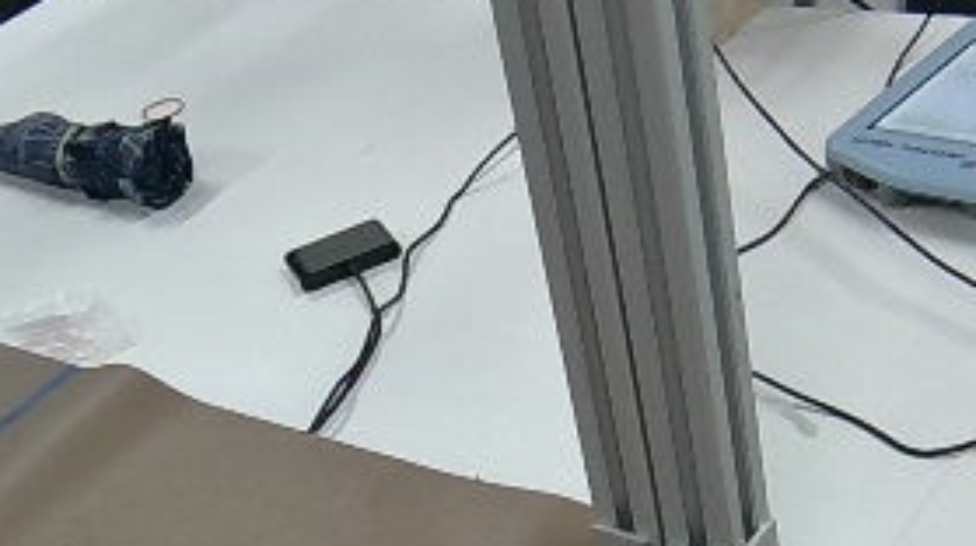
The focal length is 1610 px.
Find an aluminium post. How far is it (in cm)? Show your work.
Position in the image: (617, 124)
Endpoints: (524, 145), (718, 118)
Size in the image = √((718 - 524)² + (145 - 118)²) = 196 px
True size ≈ 6.4 cm
Distance = focal length × true size / size in the image = 1610 × 6.4 / 196 = 52.6 cm
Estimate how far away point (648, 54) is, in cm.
48.1
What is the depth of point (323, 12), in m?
1.523
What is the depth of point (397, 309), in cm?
106.3
